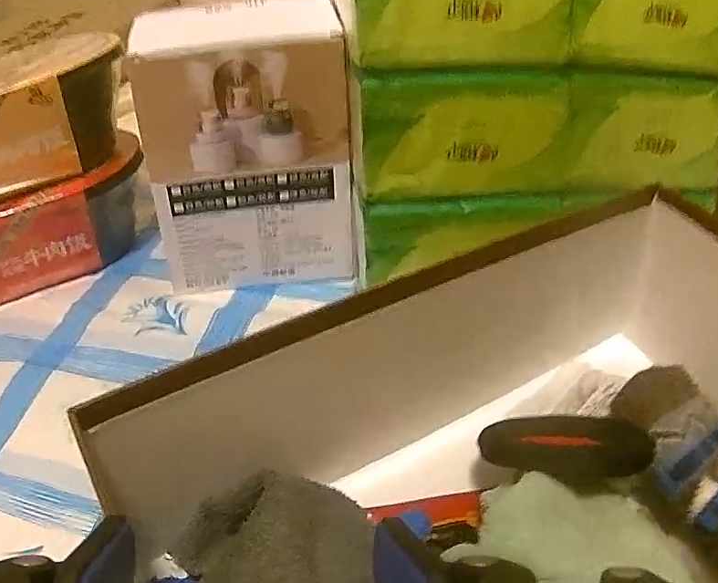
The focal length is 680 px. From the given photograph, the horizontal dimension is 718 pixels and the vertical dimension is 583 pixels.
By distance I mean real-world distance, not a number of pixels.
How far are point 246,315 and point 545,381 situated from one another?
20.5 cm

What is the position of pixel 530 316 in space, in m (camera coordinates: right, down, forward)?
(0.095, 0.012, 0.368)

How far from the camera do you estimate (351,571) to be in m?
0.259

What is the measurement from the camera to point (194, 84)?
396mm

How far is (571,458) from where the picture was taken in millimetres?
300

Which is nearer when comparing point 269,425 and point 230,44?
point 269,425

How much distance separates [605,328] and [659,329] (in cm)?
3.7

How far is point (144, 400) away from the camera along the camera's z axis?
0.832ft

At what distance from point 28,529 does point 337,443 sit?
176 mm

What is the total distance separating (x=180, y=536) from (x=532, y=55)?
0.333 m

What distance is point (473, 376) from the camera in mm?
367

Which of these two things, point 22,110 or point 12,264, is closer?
point 22,110

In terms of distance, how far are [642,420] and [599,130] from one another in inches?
7.58

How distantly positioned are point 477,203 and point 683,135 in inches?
6.22

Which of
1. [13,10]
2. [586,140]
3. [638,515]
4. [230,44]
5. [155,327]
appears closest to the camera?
[638,515]

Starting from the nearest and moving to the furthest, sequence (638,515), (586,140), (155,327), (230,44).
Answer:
(638,515)
(230,44)
(586,140)
(155,327)

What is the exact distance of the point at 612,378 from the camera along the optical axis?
39.8cm

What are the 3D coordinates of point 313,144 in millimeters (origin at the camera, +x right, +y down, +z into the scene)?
(-28, -95, 432)

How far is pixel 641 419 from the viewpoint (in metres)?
0.322

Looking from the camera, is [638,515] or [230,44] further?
[230,44]

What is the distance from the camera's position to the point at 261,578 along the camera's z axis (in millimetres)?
231

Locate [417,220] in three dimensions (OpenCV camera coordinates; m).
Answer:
(0.038, -0.045, 0.433)

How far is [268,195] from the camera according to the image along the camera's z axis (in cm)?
45.1
